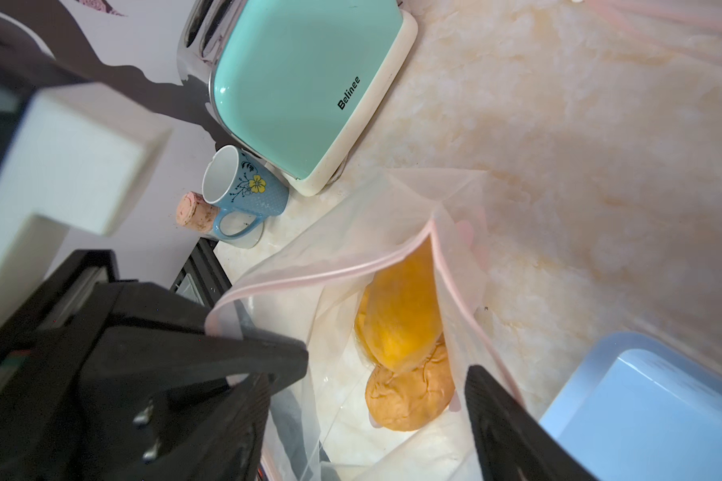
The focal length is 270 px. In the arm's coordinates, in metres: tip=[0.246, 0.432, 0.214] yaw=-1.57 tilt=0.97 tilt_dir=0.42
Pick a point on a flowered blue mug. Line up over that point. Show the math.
Flowered blue mug: pixel (242, 187)
Where the gripper would land: (475, 363)
Offset right in the image: about -0.252 m
Offset up in the image: about 0.196 m
Image right, in the arm's axes = (cos(yaw), sin(yaw)) = (cos(-1.57), sin(-1.57)) = (0.001, -1.000)
Image up, in the arm's axes = (-sin(yaw), cos(yaw)) = (1.000, 0.001)
Move = offset right * image right + offset up * image up = -0.252 * (0.001, -1.000) + 0.196 * (1.000, 0.001) = (0.196, 0.252) m
Goal = tip + move = (0.246, 0.432) + (0.196, 0.252) = (0.442, 0.684) m
Length of the move = sqrt(0.196^2 + 0.252^2) = 0.319 m
Lined up before the move (within 0.02 m)? 0.319 >= 0.02, so no
